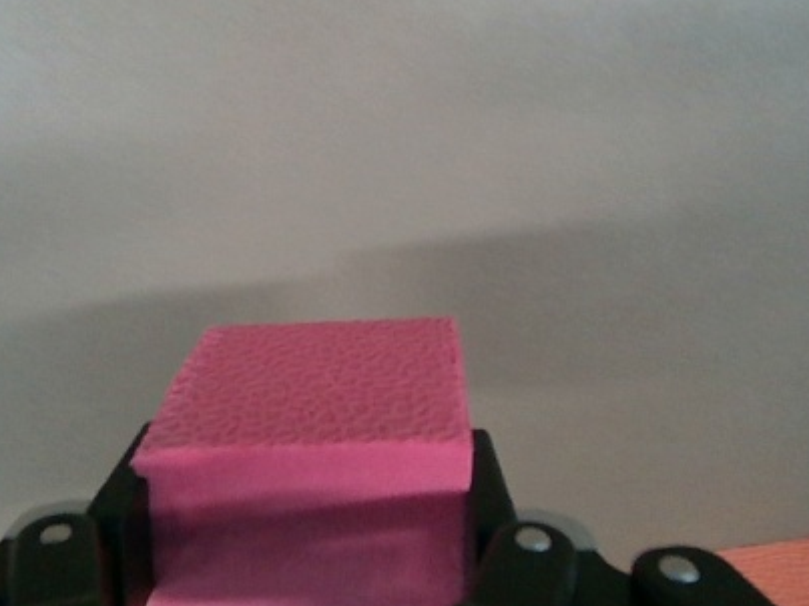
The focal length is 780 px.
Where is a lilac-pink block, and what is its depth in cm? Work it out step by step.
Position in the image: (306, 452)
Opposite edges: (151, 493), (464, 493)
Span in pixels = 464 − 151 = 313 px
Physical span ≈ 5.3 cm
Distance from the camera = focal length × physical span ÷ span in pixels = 780 × 5.3 ÷ 313 = 13.2 cm
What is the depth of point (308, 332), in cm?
17.6
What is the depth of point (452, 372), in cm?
15.5
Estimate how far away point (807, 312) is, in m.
0.295
